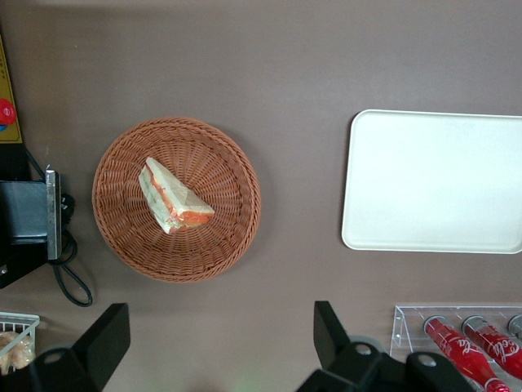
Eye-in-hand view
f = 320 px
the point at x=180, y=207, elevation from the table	13 cm
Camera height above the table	59 cm
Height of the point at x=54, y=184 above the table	8 cm
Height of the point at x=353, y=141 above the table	0 cm
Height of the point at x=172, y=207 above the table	12 cm
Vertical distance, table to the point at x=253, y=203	6 cm
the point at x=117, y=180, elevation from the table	3 cm
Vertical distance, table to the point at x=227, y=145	6 cm
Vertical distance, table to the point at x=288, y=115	0 cm
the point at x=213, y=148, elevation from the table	2 cm
